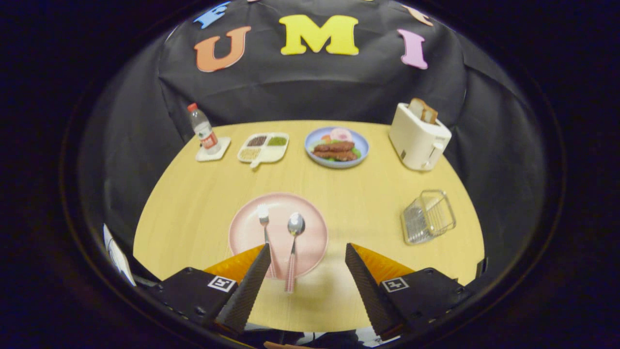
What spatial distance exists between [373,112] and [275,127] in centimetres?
47.4

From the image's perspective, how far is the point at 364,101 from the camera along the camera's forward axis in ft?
2.040

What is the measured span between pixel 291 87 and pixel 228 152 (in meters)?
0.415

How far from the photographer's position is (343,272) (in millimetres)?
235

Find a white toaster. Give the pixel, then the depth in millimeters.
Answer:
(418, 135), 343 millimeters

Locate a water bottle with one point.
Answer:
[203, 130]

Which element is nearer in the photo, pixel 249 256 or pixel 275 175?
pixel 249 256

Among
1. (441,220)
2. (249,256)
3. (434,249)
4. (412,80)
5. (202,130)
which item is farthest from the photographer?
(412,80)

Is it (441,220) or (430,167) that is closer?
(441,220)

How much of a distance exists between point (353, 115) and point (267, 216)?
2.114 ft

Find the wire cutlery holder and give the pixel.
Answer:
(428, 216)

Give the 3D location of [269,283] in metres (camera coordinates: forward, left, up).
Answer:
(0.213, 0.082, -0.223)

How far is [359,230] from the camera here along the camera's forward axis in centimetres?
30.2

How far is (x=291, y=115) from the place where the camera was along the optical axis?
0.690 m

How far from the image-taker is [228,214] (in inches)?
12.64

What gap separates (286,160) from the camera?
0.461 m

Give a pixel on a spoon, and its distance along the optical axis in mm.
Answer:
(294, 232), 290 mm

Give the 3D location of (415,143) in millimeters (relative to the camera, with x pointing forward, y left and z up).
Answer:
(364, -285, 111)

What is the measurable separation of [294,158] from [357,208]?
9.90 inches

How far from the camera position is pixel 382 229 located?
0.984ft

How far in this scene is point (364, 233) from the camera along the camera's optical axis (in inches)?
11.62

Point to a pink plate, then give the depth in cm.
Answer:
(251,237), 27.7 cm

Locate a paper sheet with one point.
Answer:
(117, 254)
